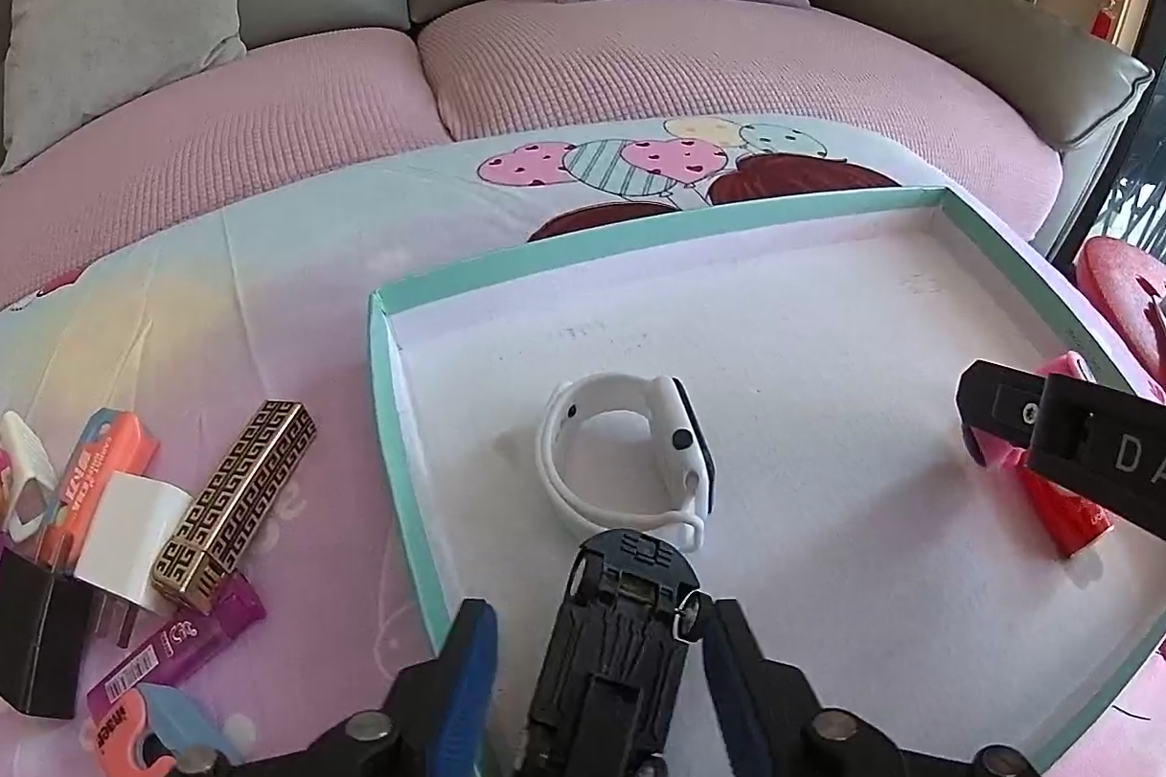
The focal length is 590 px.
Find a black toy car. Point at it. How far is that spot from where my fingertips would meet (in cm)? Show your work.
Where the fingertips would meet: pixel (594, 620), depth: about 13.1 cm
Black toy car: pixel (600, 712), depth: about 12.1 cm
Forward = object depth - fingertip depth = 12.1 - 13.1 = -1.0 cm
Right of the fingertips: about 0.1 cm
Down from the fingertips: about 1.9 cm
Distance = sqrt(forward^2 + right^2 + down^2) = sqrt((-1.0)^2 + 0.1^2 + 1.9^2) = 2.1 cm
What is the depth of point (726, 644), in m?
0.10
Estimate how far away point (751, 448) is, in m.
0.19
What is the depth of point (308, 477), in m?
0.19
